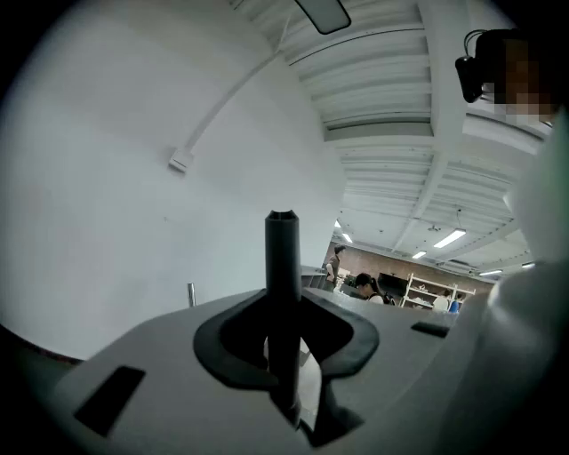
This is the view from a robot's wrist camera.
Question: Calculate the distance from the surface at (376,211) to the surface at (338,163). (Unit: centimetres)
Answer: 197.4

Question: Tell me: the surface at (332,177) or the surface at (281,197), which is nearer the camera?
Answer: surface at (281,197)

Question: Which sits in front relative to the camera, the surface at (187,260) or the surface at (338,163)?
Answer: surface at (187,260)

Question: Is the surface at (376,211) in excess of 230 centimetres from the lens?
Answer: yes

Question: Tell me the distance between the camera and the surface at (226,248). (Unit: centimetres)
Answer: 75.5

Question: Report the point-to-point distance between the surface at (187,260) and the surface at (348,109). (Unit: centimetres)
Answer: 193.5

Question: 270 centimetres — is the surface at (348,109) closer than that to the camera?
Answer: yes

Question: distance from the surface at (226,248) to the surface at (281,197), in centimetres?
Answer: 56.3

